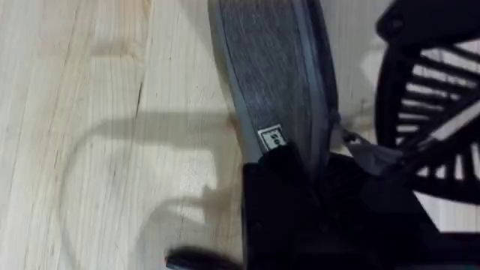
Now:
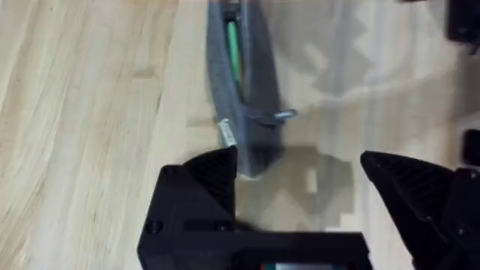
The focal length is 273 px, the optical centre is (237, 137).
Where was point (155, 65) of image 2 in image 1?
[129, 37]
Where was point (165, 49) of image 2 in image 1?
[144, 10]
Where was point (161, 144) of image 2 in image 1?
[148, 163]
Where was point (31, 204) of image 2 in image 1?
out of view
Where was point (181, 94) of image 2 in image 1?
[176, 84]
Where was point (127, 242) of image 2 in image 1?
out of view
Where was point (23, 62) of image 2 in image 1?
out of view
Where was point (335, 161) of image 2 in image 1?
hidden
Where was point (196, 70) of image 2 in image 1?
[196, 46]
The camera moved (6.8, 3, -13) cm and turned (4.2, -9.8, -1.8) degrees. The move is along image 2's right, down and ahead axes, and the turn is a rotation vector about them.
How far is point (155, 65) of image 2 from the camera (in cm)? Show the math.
Match in image 1: (129, 37)
Lens distortion: small
With the camera's turn undone = (129, 37) rotated by (-4.2, 9.8, 1.8) degrees = (184, 61)
Parallax in x = 184 - 155 = 29 px
Pixels from centre = 184 - 237 = -53 px
Depth = (focal length * move right - pixels from centre * move ahead) / parallax = (273 * 6.8 - (-53) * (-13)) / 29 = (1856.4 - 689) / 29 = 1167.4 / 29 = 40.3 cm
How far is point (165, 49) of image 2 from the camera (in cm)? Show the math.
Match in image 1: (144, 10)
Lens distortion: small
With the camera's turn undone = (144, 10) rotated by (-4.2, 9.8, 1.8) degrees = (199, 36)
Parallax in x = 199 - 165 = 34 px
Pixels from centre = 199 - 237 = -38 px
Depth = (focal length * move right - pixels from centre * move ahead) / parallax = (273 * 6.8 - (-38) * (-13)) / 34 = (1856.4 - 494) / 34 = 1362.4 / 34 = 40.1 cm
